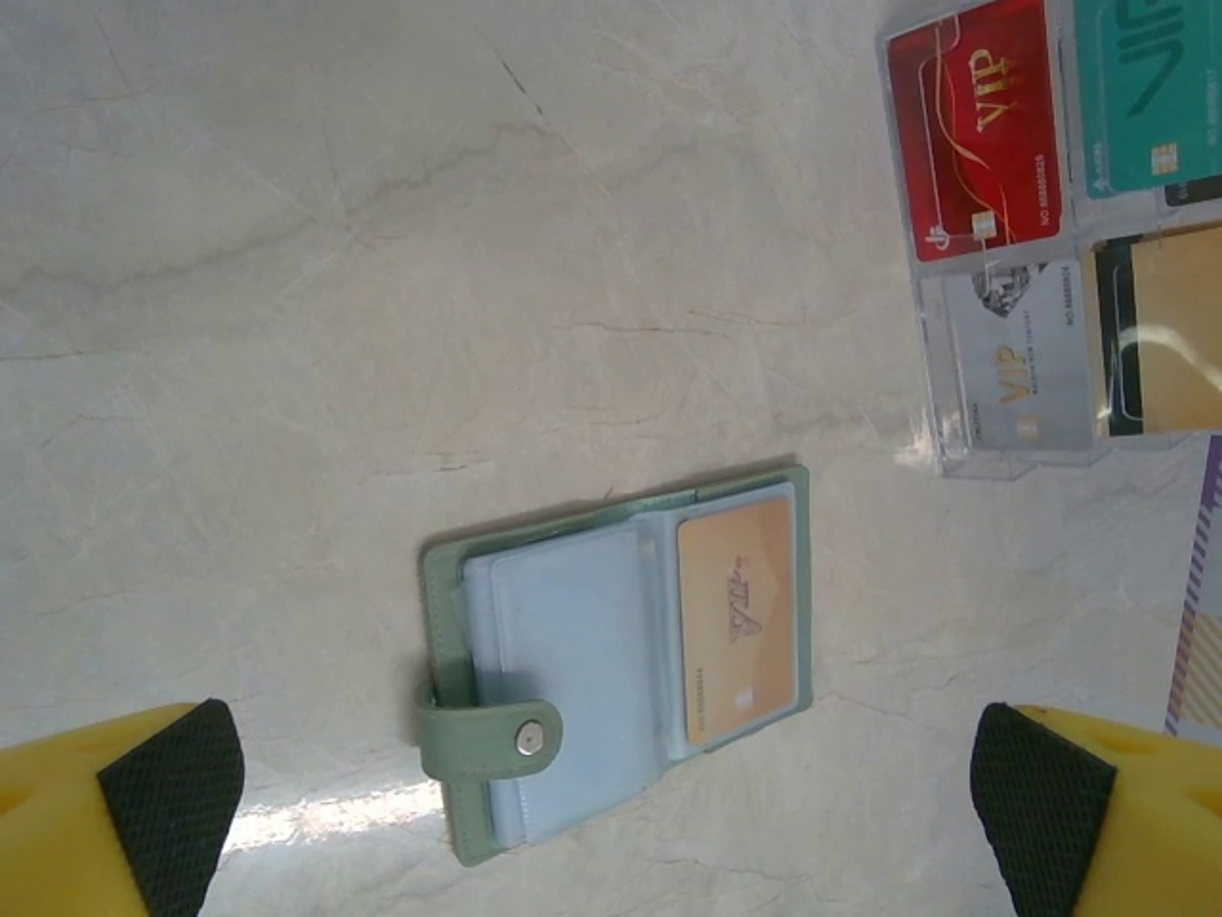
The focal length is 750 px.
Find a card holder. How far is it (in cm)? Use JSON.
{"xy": [621, 660], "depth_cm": 24.8}
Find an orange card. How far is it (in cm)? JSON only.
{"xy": [739, 612], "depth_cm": 28.1}
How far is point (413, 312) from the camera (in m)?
0.209
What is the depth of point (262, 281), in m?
0.187
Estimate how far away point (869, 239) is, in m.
0.313
